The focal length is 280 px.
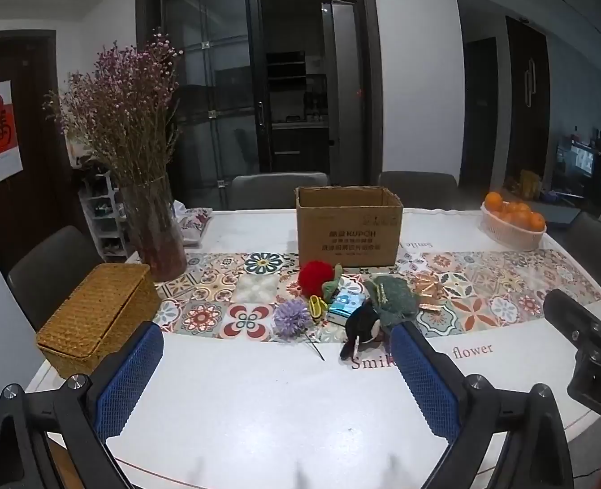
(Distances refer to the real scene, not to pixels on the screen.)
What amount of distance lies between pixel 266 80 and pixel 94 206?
151.3cm

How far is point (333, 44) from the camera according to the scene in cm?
148.6

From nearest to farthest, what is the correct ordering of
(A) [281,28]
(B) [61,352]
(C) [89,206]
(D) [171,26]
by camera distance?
(B) [61,352] < (D) [171,26] < (C) [89,206] < (A) [281,28]

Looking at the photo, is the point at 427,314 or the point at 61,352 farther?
the point at 427,314

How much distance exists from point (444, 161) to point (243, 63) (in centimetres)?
145.2

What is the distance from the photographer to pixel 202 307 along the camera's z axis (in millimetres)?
526

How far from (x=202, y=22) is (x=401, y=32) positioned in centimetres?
126.7

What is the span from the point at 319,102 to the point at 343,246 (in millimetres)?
3485

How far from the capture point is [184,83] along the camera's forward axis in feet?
4.960

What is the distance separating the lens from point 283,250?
0.718 meters

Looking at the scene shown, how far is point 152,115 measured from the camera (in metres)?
0.443

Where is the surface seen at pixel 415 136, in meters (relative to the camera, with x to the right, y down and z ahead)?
(0.738, -0.678, 1.546)

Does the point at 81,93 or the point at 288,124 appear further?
the point at 288,124

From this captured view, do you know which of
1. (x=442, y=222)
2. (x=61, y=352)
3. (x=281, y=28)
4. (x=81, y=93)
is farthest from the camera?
(x=281, y=28)

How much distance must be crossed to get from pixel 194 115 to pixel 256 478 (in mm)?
1928

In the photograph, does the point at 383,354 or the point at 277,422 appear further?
the point at 383,354

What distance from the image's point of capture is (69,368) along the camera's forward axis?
0.978 feet

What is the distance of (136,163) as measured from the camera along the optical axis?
1.509 ft

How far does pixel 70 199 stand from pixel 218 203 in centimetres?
115.0

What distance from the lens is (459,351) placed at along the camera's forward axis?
0.398m

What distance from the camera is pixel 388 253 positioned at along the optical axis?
2.011 ft

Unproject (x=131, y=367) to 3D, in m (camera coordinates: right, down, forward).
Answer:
(-0.058, 0.043, 0.076)

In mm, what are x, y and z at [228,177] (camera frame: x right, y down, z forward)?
(-506, -476, 1865)
